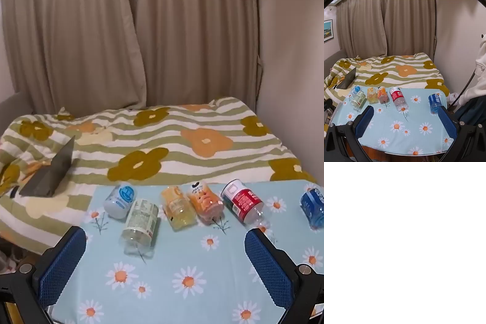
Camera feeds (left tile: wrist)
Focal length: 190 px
**Question:** distance from camera to the green label at pixel (140, 224)?
1. 170 mm 2. 81 mm 3. 755 mm 4. 359 mm
**Answer:** 4. 359 mm

**Question:** width check, the green label at pixel (140, 224) vs 40 mm: is it wider
1. No 2. Yes
**Answer:** 2. Yes

